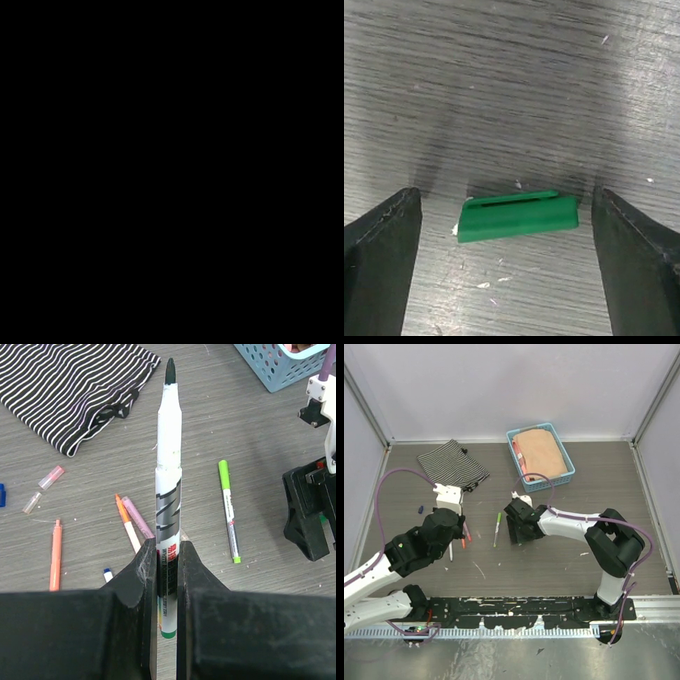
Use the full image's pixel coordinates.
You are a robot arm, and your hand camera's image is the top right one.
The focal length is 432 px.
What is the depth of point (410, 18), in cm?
12.6
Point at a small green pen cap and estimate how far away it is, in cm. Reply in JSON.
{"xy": [517, 217], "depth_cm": 14.4}
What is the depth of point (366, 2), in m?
0.12
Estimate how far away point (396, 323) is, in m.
0.12
